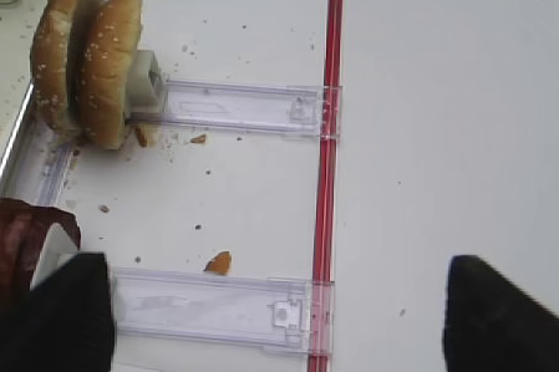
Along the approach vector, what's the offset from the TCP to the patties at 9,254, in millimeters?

142 millimeters.

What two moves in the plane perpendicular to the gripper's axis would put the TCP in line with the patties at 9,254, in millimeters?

123 millimeters left / 80 millimeters down.

